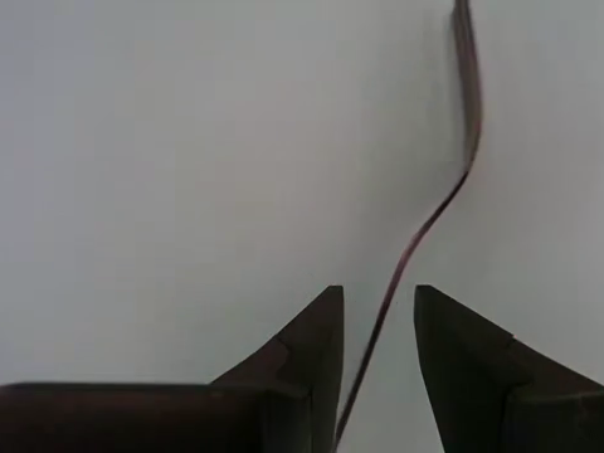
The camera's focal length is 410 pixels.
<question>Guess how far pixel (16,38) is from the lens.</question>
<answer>148 mm</answer>
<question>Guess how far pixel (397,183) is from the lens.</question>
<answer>131 mm</answer>
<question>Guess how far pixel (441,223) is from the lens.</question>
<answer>128 mm</answer>
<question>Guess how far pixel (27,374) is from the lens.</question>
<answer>142 mm</answer>
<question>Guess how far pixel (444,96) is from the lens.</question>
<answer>130 mm</answer>
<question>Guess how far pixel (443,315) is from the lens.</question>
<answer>83 mm</answer>
